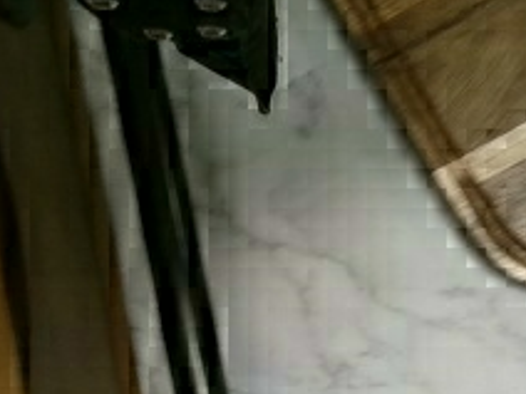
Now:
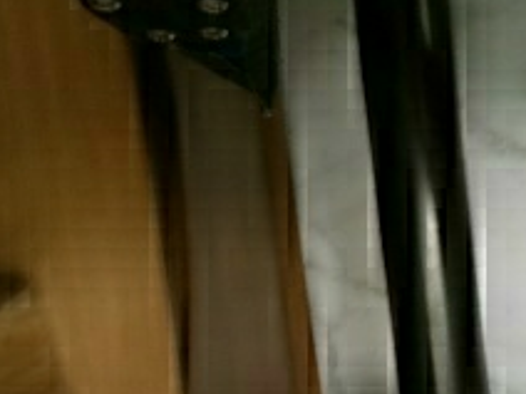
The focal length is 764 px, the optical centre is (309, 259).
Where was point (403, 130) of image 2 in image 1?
[160, 227]
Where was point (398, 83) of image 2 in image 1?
[156, 201]
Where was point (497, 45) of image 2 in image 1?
[250, 180]
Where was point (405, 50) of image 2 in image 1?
[159, 183]
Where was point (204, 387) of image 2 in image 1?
[39, 379]
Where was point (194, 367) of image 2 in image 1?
[32, 365]
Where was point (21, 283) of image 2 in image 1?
out of view
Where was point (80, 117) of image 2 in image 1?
out of view
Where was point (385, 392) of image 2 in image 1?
out of view
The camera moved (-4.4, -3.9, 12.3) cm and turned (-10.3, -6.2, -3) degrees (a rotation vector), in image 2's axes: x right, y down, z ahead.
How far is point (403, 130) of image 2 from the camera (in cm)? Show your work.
Match in image 1: (160, 227)
Lens distortion: small
Corrected for the turn = (160, 227) rotated by (10.3, 6.2, 3) degrees = (247, 83)
Disparity in x = 247 − 403 = -156 px
Pixels from centre = 247 − 309 = -62 px
Depth = (focal length × move right − pixels from centre × move ahead) ÷ disparity = (764 × (-4.4) − (-62) × 12.3) ÷ (-156) = (-3361.6 − (-762.6)) ÷ (-156) = -2599 ÷ (-156) = 16.7 cm
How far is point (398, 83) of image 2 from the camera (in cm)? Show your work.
Match in image 1: (156, 201)
Lens distortion: small
Corrected for the turn = (156, 201) rotated by (10.3, 6.2, 3) degrees = (244, 55)
Disparity in x = 244 − 398 = -154 px
Pixels from centre = 244 − 309 = -65 px
Depth = (focal length × move right − pixels from centre × move ahead) ÷ disparity = (764 × (-4.4) − (-65) × 12.3) ÷ (-154) = (-3361.6 − (-799.5)) ÷ (-154) = -2562.1 ÷ (-154) = 16.6 cm
